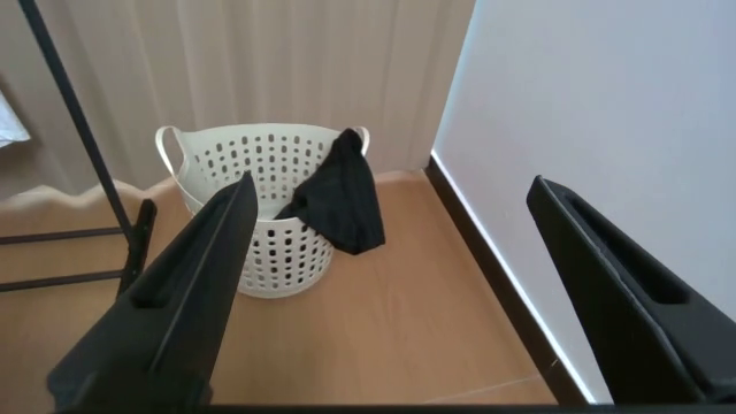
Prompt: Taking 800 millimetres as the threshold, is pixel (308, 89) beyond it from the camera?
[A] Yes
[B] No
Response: [A] Yes

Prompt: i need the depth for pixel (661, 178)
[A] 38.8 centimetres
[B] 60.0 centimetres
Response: [B] 60.0 centimetres

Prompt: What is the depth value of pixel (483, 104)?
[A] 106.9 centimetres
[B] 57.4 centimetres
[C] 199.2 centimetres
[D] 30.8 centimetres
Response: [A] 106.9 centimetres

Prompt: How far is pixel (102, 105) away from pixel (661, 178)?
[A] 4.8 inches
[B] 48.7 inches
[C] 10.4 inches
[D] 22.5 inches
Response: [B] 48.7 inches

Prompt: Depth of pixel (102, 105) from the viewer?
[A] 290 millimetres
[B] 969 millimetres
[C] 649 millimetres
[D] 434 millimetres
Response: [B] 969 millimetres

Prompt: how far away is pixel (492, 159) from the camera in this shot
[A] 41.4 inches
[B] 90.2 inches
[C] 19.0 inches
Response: [A] 41.4 inches

